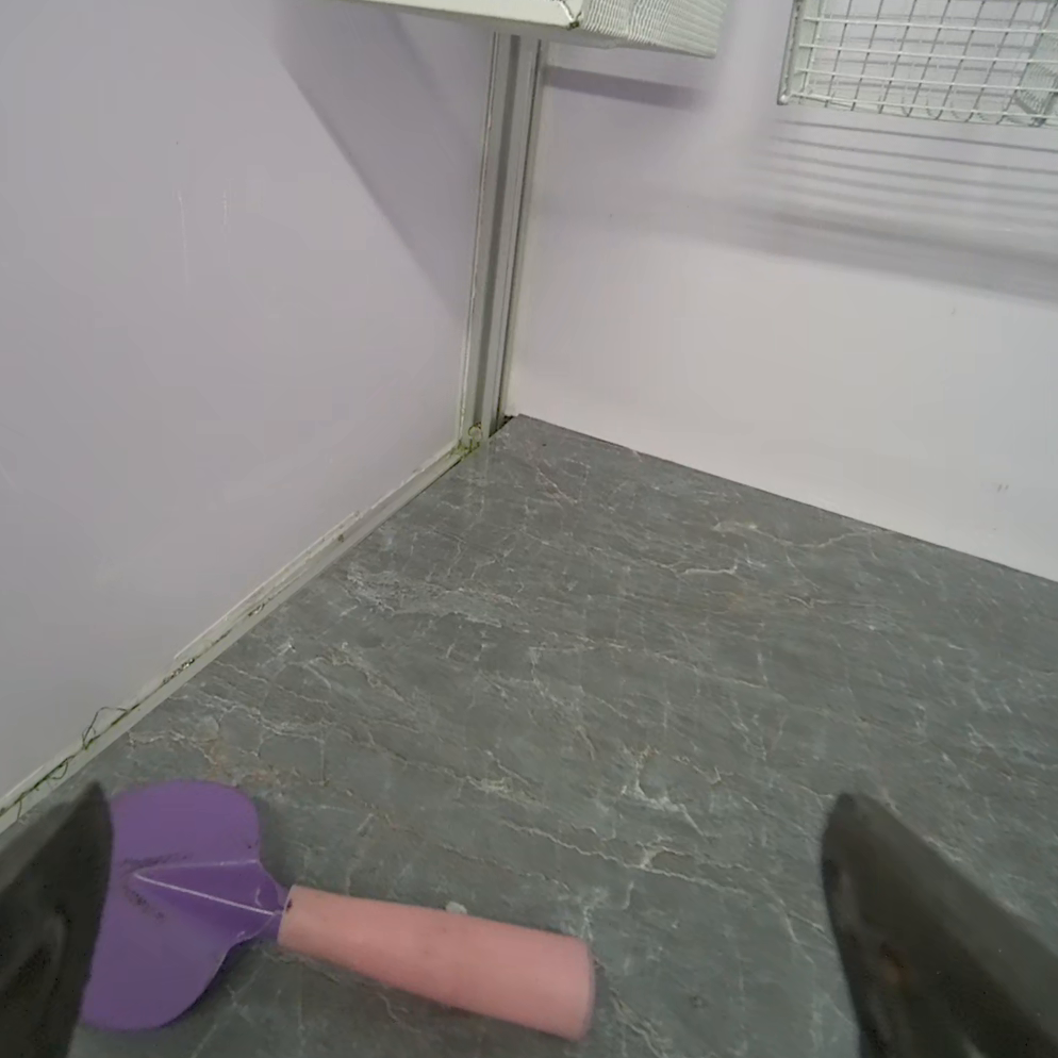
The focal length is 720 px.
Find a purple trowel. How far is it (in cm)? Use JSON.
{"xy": [196, 895], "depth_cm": 23.6}
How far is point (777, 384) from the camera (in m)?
0.56
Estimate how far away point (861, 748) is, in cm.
34.7
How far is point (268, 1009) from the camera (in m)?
0.23
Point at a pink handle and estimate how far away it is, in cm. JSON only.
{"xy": [486, 966], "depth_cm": 22.7}
